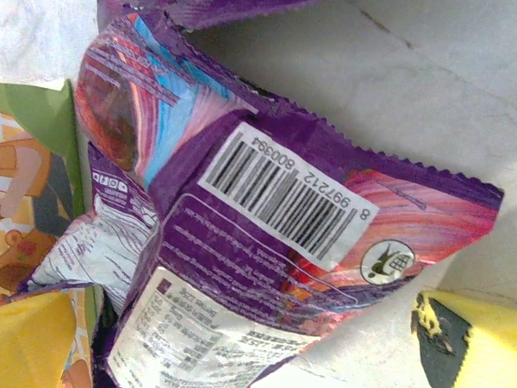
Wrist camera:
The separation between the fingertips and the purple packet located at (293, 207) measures four centimetres.
